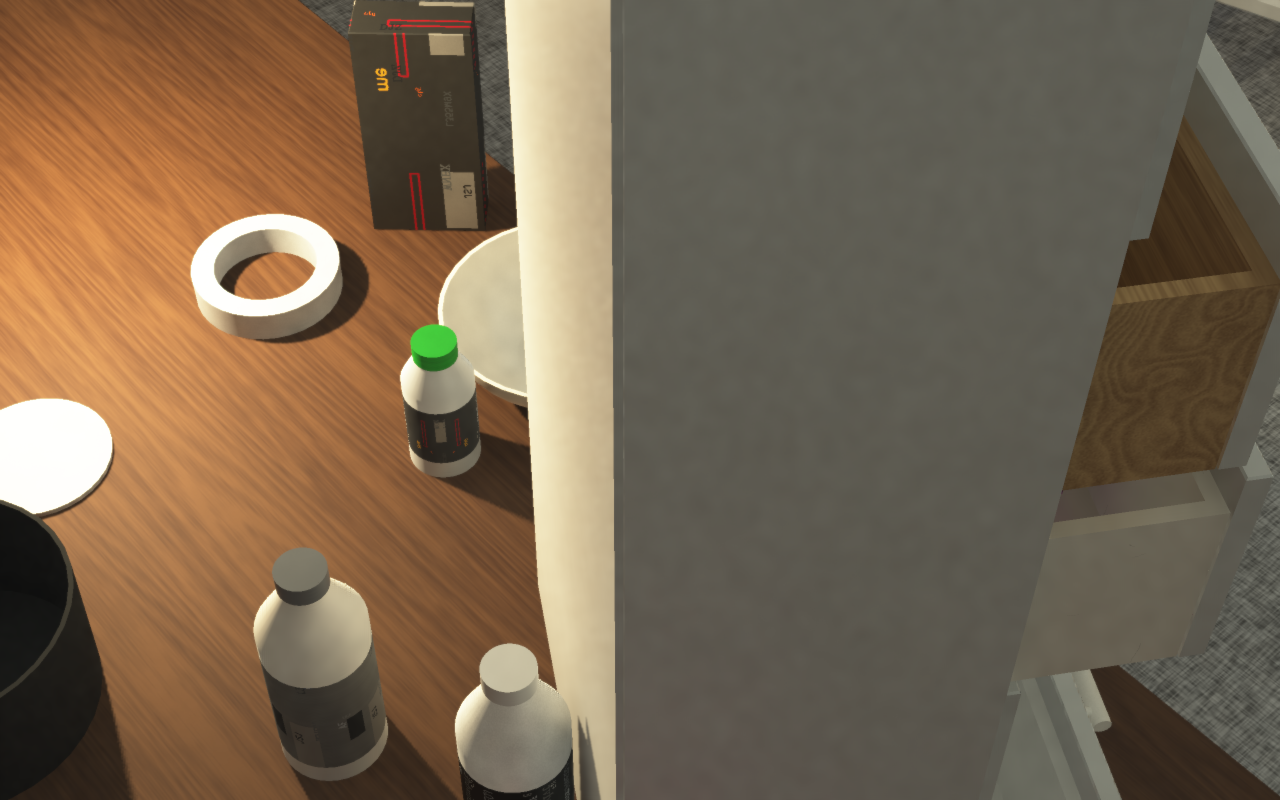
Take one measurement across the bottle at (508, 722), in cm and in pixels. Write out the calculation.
Actual size ≈ 6.1 cm
Edge pixels: (455, 725), (570, 720)
Size in the image = √((570 − 455)² + (725 − 720)²) = 115 px
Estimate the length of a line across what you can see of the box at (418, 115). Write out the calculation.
Actual size ≈ 9.0 cm
Edge pixels: (359, 120), (482, 111)
Size in the image = √((482 − 359)² + (120 − 111)²) = 123 px
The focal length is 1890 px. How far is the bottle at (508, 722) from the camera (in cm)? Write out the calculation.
Distance from the camera = focal length × actual size ÷ size in the image = 1890 × 6.1 ÷ 115 = 100.3 cm
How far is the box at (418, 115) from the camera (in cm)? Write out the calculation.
Distance from the camera = focal length × actual size ÷ size in the image = 1890 × 9.0 ÷ 123 = 138.3 cm
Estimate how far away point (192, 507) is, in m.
1.27
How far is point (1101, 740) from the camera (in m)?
1.15
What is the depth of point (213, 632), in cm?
120.2
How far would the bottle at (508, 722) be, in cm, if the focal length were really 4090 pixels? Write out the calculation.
Distance from the camera = focal length × actual size ÷ size in the image = 4090 × 6.1 ÷ 115 = 216.9 cm
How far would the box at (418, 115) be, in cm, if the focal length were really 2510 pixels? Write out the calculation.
Distance from the camera = focal length × actual size ÷ size in the image = 2510 × 9.0 ÷ 123 = 183.7 cm
